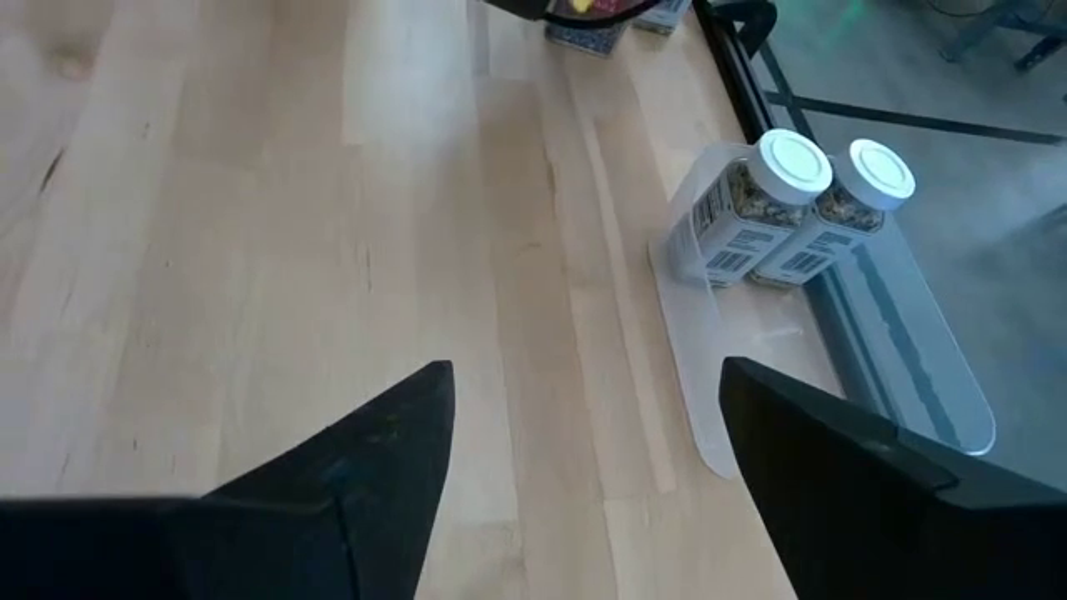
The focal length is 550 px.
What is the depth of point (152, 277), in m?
0.276
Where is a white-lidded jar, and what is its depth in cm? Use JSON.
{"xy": [872, 185], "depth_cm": 30.3}
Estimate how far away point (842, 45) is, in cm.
240.3
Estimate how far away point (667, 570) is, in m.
0.283
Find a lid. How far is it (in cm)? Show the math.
Location: (787, 160)
Endpoints: (760, 138), (816, 194)
Span in pixels = √((816 − 760)² + (194 − 138)²) = 79 px
Real span ≈ 4.2 cm
Depth = focal length × real span ÷ span in pixels = 550 × 4.2 ÷ 79 = 29.2 cm
